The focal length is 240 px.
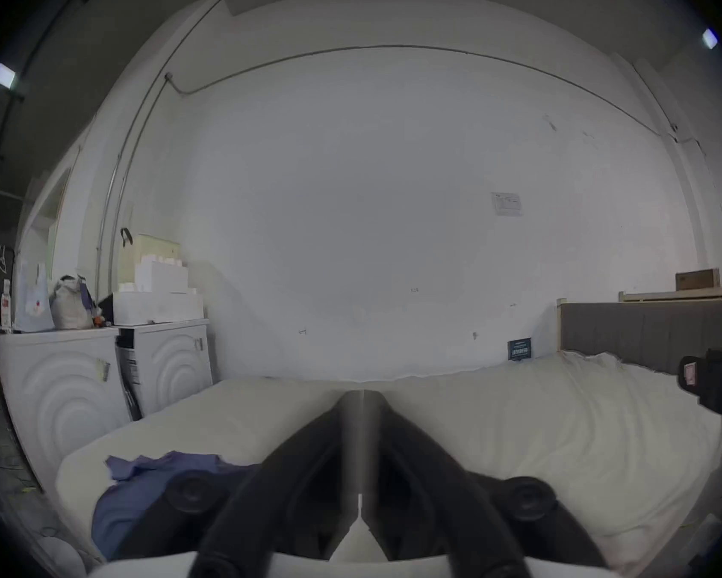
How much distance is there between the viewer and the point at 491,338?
1.26 m

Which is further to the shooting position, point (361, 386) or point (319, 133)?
point (319, 133)

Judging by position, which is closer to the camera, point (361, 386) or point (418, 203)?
point (361, 386)

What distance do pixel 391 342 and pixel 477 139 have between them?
4.844 feet

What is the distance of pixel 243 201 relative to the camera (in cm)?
142.4

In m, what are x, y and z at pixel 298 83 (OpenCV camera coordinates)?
(-0.518, -1.672, 1.467)

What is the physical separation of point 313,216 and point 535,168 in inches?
63.16

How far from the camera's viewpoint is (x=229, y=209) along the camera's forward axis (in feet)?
4.69

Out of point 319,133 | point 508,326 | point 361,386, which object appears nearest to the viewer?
point 361,386

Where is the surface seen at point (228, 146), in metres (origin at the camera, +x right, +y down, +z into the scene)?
(-1.010, -1.091, 1.467)

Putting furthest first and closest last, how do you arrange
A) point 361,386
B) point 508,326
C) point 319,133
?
point 319,133, point 508,326, point 361,386

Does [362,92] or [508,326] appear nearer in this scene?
[508,326]

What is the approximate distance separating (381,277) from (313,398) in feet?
2.39

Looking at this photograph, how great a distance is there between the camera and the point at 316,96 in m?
1.44

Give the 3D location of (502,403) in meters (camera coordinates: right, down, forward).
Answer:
(0.497, 0.403, 0.697)

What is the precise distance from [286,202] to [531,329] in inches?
67.53

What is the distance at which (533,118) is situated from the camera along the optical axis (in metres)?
1.34

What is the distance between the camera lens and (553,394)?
0.64m

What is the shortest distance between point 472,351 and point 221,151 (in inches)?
87.39

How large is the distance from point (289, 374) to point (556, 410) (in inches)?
51.46

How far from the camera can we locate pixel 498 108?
1.36 metres

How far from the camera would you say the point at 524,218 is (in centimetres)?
129.6

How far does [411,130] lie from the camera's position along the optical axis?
1.38 metres
